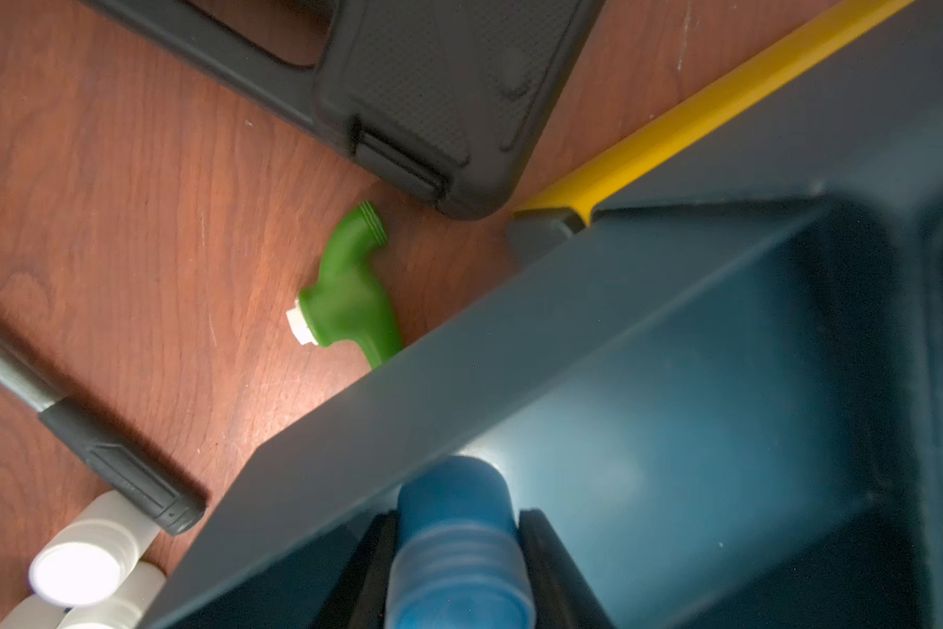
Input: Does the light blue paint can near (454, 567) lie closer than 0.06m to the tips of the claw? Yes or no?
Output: Yes.
